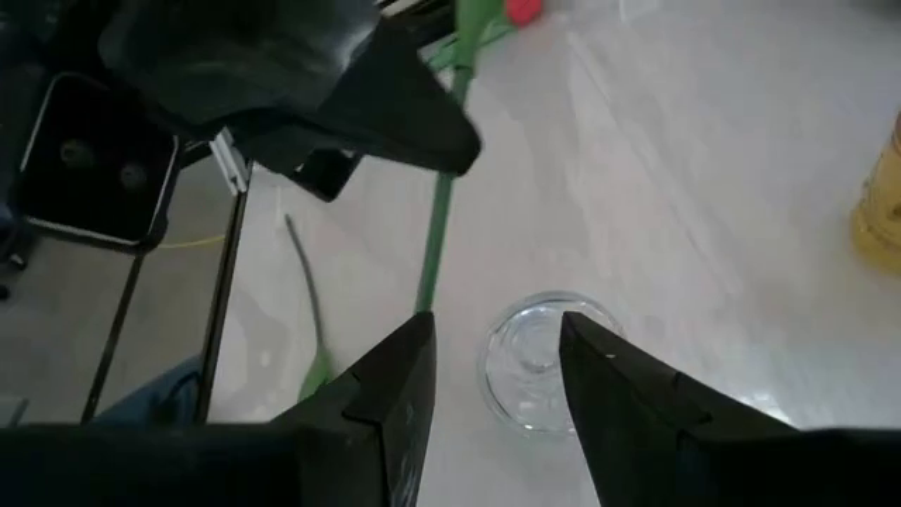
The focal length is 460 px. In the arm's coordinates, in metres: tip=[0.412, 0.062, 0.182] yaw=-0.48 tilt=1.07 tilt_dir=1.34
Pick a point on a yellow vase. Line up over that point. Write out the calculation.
Yellow vase: at (877, 211)
Spot straight below the gripper: (615, 477)
Gap right in the picture: about 0.153 m
Gap up in the picture: about 0.101 m
Picture right, in the arm's axes = (cos(yaw), sin(yaw)) = (cos(-0.48), sin(-0.48)) = (0.887, -0.462)
Picture up, in the arm's axes = (-sin(yaw), cos(yaw)) = (0.462, 0.887)
Move = gap right * picture right + gap up * picture up = 0.153 * (0.887, -0.462) + 0.101 * (0.462, 0.887) = (0.182, 0.019) m
Goal = tip + move = (0.412, 0.062) + (0.182, 0.019) = (0.594, 0.081) m
Distance to move = sqrt(0.182^2 + 0.019^2) = 0.183 m
Lined up before moving (within 0.02 m)? 0.183 >= 0.02, so no
